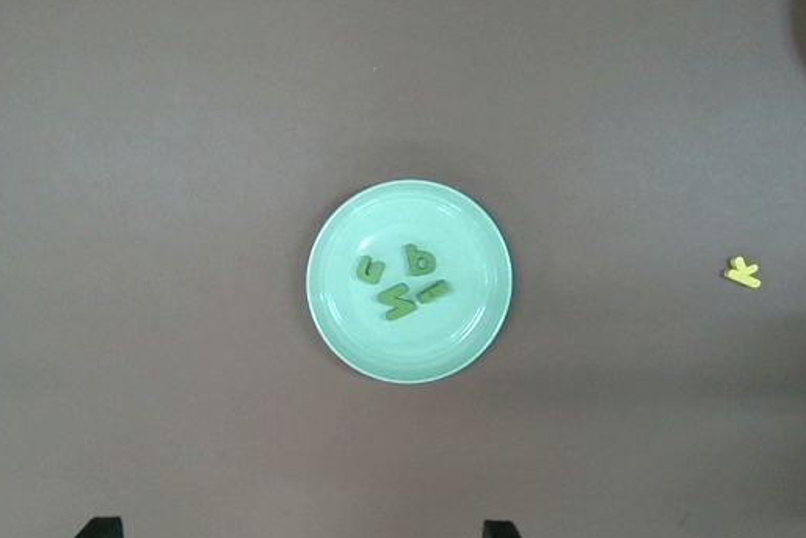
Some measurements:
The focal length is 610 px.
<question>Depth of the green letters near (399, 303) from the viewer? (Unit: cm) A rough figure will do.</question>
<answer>Somewhere near 62 centimeters.</answer>
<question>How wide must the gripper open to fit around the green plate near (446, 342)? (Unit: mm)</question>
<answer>I'd estimate 198 millimeters.</answer>
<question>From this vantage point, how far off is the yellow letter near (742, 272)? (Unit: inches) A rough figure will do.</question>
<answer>23 inches, roughly.</answer>
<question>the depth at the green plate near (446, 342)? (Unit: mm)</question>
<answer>It's about 620 millimeters away.</answer>
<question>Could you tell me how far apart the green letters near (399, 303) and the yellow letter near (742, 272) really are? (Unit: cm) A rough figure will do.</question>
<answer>They're about 34 centimeters apart.</answer>
